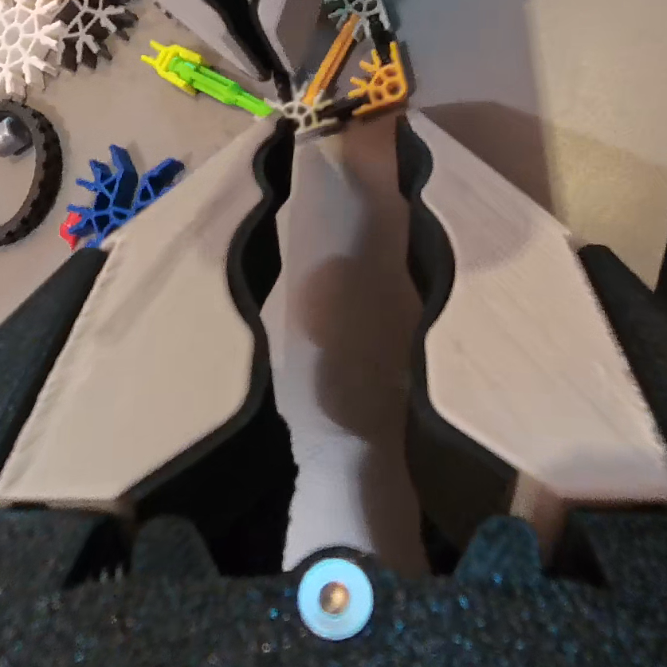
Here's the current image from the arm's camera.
nearer to lens (the spot at (535, 239) / the spot at (362, 422)): spot at (535, 239)
the spot at (374, 154) distance to camera (m): 0.149
the spot at (267, 535)/the spot at (650, 493) farther from lens: spot at (267, 535)
distance camera to the spot at (508, 568) (m): 0.062
